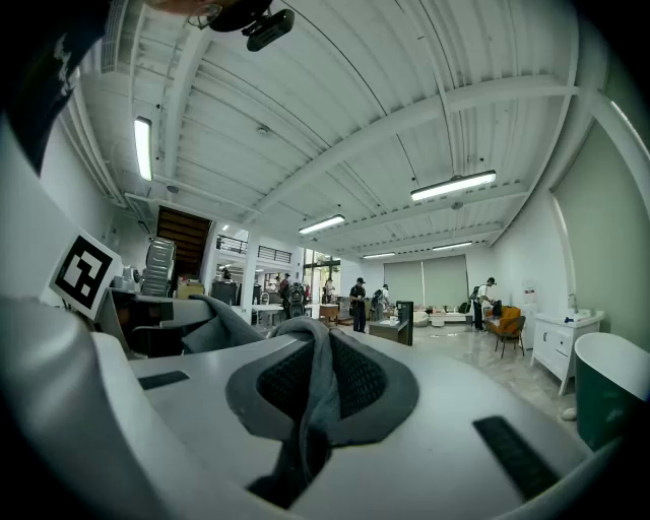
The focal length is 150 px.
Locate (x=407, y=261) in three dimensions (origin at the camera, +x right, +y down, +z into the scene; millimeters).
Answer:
(2865, 265, 5127)

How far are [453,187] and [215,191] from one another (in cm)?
394.4

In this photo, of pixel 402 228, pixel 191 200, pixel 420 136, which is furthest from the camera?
pixel 402 228

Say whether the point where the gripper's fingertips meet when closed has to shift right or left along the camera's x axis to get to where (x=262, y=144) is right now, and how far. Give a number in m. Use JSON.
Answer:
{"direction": "left", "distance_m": 0.802}

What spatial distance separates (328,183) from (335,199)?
465 mm

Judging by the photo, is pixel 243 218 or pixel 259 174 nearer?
pixel 259 174

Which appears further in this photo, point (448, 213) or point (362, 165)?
point (448, 213)

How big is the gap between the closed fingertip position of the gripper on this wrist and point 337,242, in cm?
505.2

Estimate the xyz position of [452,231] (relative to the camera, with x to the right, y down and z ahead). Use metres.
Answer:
(3.451, -0.636, 3.551)

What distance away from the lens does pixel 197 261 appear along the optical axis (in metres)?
3.73

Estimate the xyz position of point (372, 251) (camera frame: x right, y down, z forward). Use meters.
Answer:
(1.519, -0.094, 5.096)

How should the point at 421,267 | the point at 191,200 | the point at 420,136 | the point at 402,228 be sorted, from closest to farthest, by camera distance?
the point at 420,136, the point at 191,200, the point at 402,228, the point at 421,267

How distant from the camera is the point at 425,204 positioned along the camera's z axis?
2.57 meters

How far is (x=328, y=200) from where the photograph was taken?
2.83m

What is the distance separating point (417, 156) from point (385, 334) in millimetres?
2538

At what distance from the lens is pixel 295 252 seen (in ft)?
16.76

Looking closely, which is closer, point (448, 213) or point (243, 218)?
point (448, 213)

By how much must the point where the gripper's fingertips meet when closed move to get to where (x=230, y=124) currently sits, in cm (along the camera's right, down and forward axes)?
(-108.9, -151.6, 114.7)

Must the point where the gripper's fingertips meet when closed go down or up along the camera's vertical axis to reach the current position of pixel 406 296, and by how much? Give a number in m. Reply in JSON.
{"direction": "down", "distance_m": 1.421}

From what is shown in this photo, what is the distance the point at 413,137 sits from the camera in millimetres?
1368

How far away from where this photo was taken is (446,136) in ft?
4.04

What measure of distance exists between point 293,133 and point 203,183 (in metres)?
2.02

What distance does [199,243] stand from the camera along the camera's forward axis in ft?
11.68

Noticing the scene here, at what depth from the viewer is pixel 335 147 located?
159.1 centimetres

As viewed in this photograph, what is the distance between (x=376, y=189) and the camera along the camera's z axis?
94.82 inches

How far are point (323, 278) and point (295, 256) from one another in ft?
3.97

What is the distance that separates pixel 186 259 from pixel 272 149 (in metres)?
4.06
